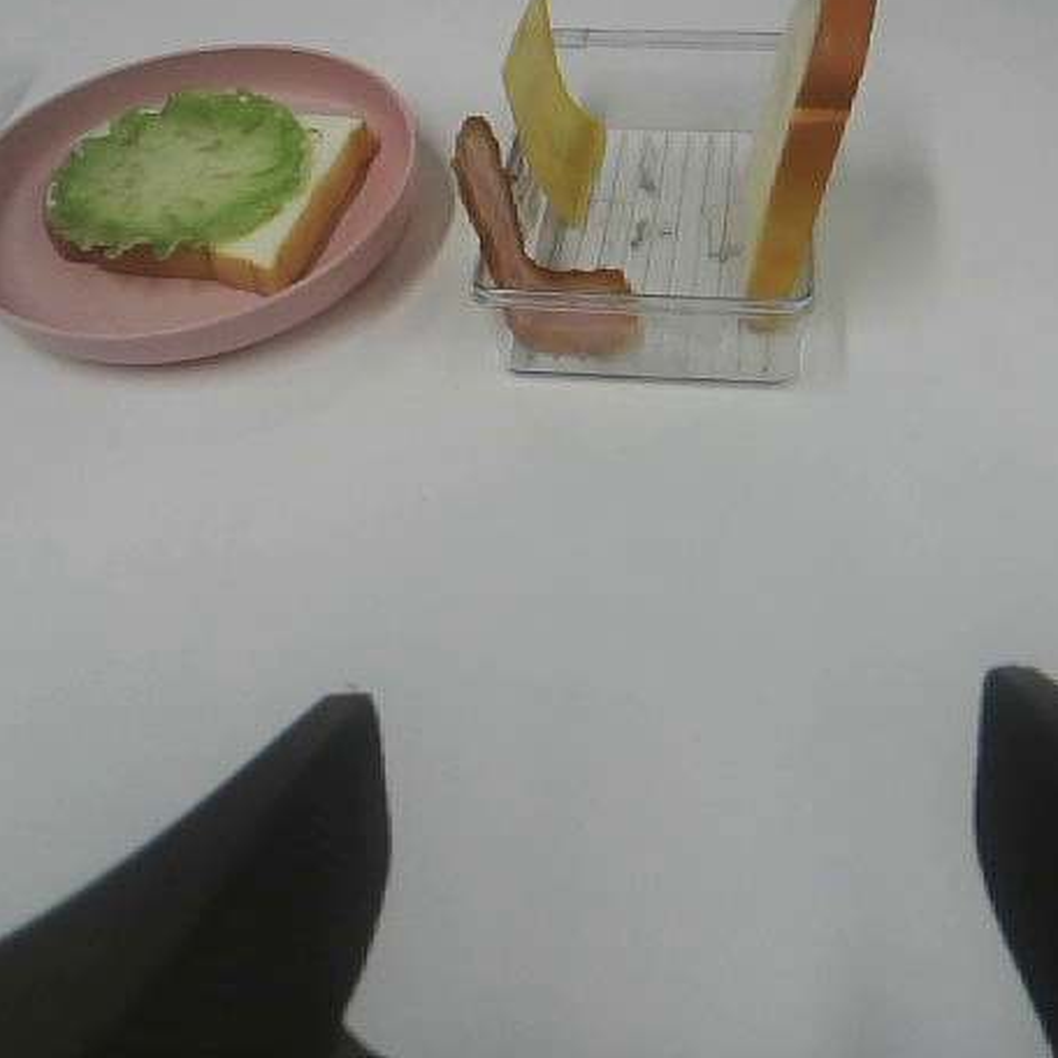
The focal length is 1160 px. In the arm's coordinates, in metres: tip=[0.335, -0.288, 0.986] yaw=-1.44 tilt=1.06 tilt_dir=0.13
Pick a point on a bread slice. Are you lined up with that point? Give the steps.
Bread slice: at (827, 38)
Where the gripper would land if it went straight down: below the image
Offset right in the image ≈ 0.061 m
Offset up in the image ≈ 0.315 m
Image right, in the arm's axes = (cos(yaw), sin(yaw)) = (cos(-1.44), sin(-1.44)) = (0.130, -0.991)
Image up, in the arm's axes = (-sin(yaw), cos(yaw)) = (0.991, 0.130)
Move = offset right × image right + offset up × image up = 0.061 × (0.130, -0.991) + 0.315 × (0.991, 0.130) = (0.320, -0.020) m
Target = tip + move = (0.335, -0.288) + (0.320, -0.020) = (0.655, -0.308) m
Length of the move = √(0.320² + (-0.020)²) = 0.321 m
Lined up (within 0.02 m)? 0.321 ≥ 0.02, so no
